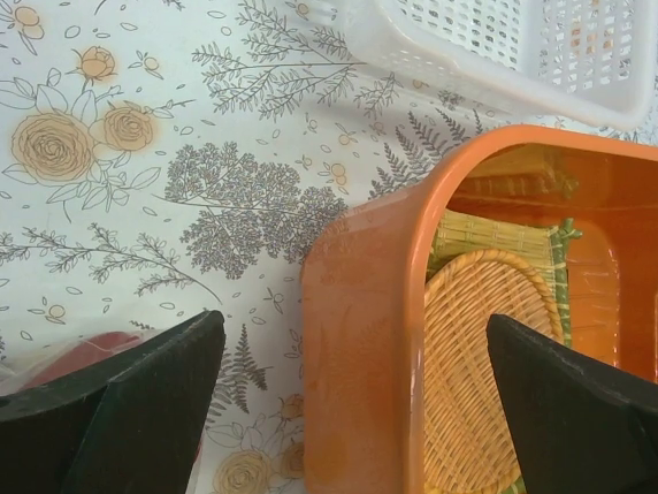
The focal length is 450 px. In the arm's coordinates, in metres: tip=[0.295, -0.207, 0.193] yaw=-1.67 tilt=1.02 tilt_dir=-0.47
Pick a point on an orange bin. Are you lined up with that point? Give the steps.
Orange bin: pixel (652, 259)
Going straight down, the gripper lands at: (223, 304)
Gap right in the image: about 0.389 m
Gap up in the image: about 0.039 m
Image right, in the arm's axes = (cos(yaw), sin(yaw)) = (cos(-1.67), sin(-1.67)) = (-0.099, -0.995)
Image up, in the arm's axes = (-sin(yaw), cos(yaw)) = (0.995, -0.099)
Move = gap right * image right + gap up * image up = 0.389 * (-0.099, -0.995) + 0.039 * (0.995, -0.099) = (0.000, -0.391) m
Goal = tip + move = (0.295, -0.207) + (0.000, -0.391) = (0.295, -0.598) m
Distance to move = sqrt(0.000^2 + (-0.391)^2) = 0.391 m
Lined up (within 0.02 m)? 0.391 >= 0.02, so no
